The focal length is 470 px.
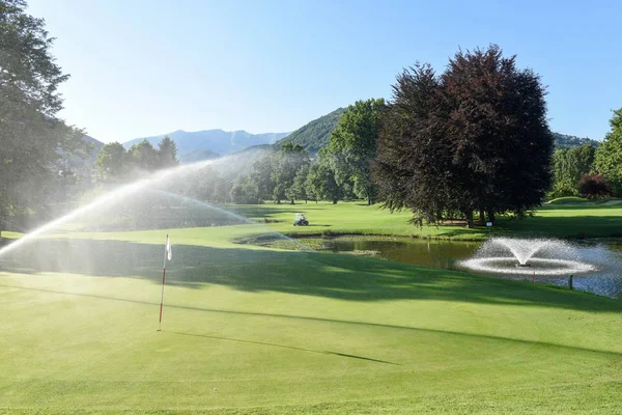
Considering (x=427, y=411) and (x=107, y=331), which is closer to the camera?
(x=427, y=411)

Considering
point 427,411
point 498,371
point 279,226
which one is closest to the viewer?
point 427,411

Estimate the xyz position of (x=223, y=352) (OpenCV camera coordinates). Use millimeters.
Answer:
(-1675, 2766, 9062)

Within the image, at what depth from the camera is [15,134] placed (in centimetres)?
2975

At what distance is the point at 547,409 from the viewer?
7020 mm

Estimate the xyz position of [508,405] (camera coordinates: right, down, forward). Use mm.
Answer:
(2969, 2969, 7125)

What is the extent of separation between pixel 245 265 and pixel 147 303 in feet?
25.9

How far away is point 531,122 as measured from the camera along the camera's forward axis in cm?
4231

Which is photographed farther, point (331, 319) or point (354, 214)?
point (354, 214)

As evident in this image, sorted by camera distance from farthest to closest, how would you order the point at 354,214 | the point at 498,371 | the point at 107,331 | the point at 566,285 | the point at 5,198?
the point at 354,214 > the point at 5,198 > the point at 566,285 > the point at 107,331 > the point at 498,371

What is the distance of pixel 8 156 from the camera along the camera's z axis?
30828 millimetres

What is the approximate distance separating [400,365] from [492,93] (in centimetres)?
3708

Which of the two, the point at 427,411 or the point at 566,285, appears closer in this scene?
the point at 427,411

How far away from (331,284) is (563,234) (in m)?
34.3

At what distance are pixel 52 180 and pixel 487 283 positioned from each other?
31.4 meters

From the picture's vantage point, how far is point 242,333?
10.4m

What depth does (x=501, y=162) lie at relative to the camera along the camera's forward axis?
39.7 metres

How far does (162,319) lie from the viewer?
461 inches

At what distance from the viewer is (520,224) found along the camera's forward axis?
49.3 meters

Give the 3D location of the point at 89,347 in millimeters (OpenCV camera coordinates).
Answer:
(-4390, 2766, 9398)

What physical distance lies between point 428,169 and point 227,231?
2103cm

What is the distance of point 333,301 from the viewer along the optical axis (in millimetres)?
14180

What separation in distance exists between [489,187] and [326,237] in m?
16.9
